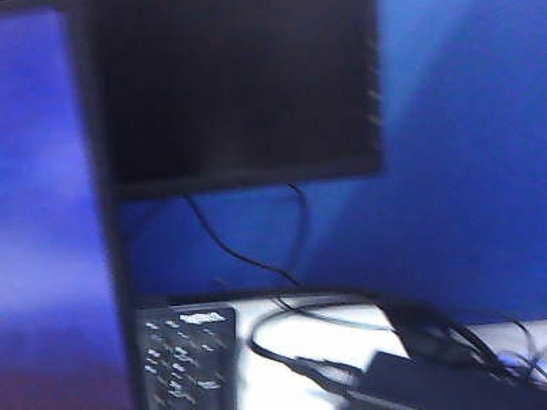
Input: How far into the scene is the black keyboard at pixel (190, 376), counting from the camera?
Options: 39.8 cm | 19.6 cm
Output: 39.8 cm
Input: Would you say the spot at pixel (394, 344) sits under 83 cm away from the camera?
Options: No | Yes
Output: Yes
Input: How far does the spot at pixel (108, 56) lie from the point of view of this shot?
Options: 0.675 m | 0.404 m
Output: 0.404 m
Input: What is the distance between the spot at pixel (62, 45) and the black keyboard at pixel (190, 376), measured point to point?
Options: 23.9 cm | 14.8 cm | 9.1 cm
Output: 23.9 cm
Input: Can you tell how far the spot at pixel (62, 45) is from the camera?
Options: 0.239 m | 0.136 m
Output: 0.239 m
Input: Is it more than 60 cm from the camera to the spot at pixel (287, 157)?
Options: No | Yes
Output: No
